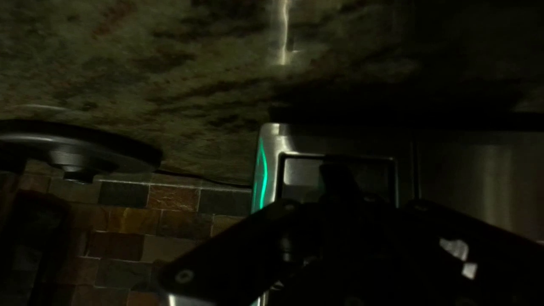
### Depth order question: does the rectangular button seen at column 299, row 170 come after pixel column 105, row 59 going away from the camera? Write 1 for yes and 0 for no.
1

### Guess how far pixel column 188, row 287 is from the lens. Measure in cm.
8.2

### distance from camera to pixel column 480, row 14 in cm?
10.9

